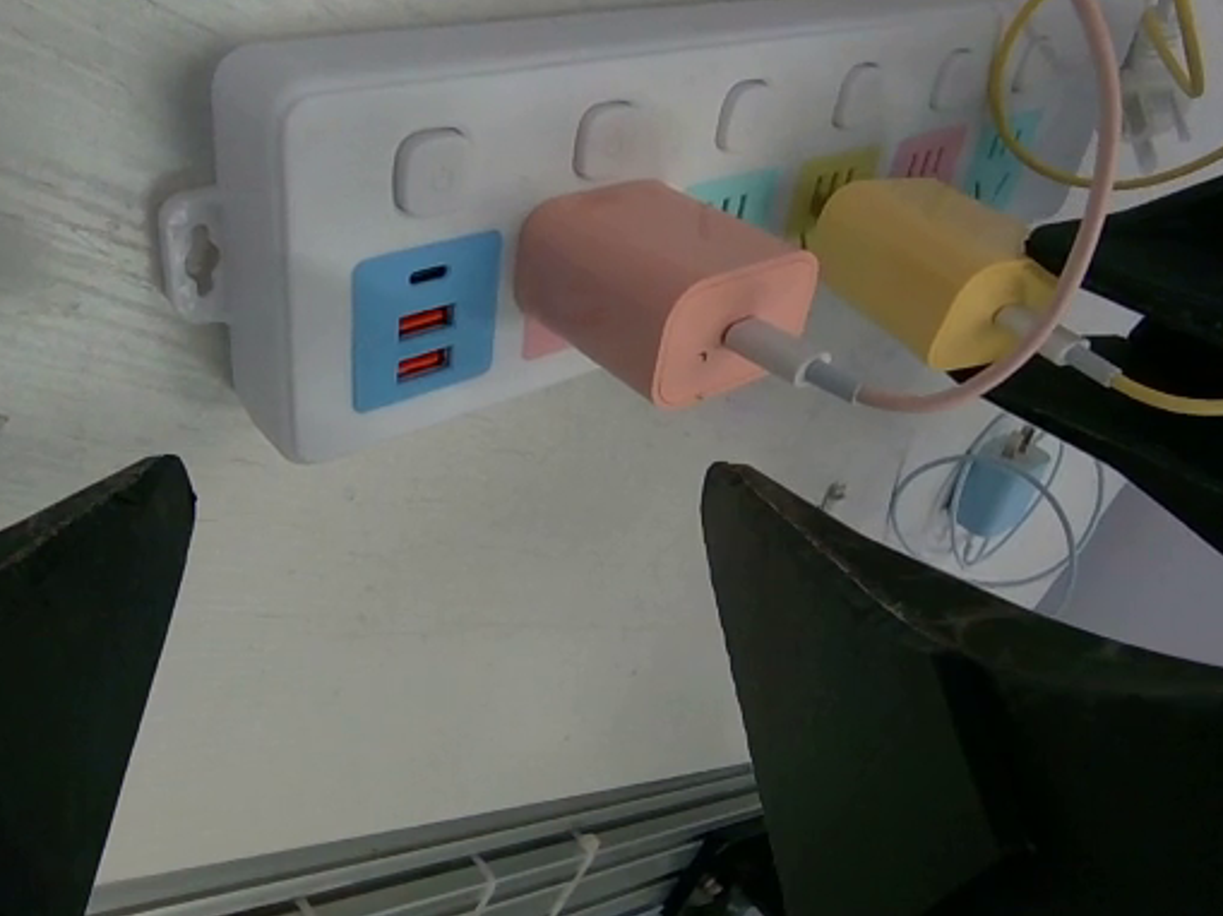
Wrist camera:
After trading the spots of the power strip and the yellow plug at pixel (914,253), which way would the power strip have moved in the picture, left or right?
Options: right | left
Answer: right
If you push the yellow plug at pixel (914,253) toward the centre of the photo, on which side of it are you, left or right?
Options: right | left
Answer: right
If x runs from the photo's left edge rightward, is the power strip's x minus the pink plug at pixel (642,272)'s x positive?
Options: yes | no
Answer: no
